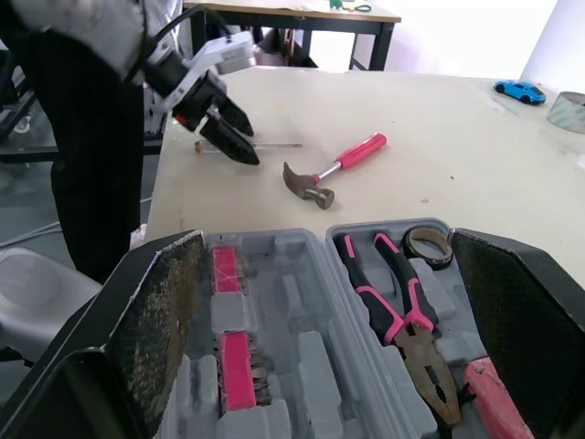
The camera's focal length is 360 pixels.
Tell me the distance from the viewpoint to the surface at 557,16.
Approximately 710 millimeters.

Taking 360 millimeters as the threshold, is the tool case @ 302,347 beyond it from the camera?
No.

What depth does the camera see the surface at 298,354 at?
Close to 223 millimeters.

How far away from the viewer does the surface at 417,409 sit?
Depth: 199 millimeters.

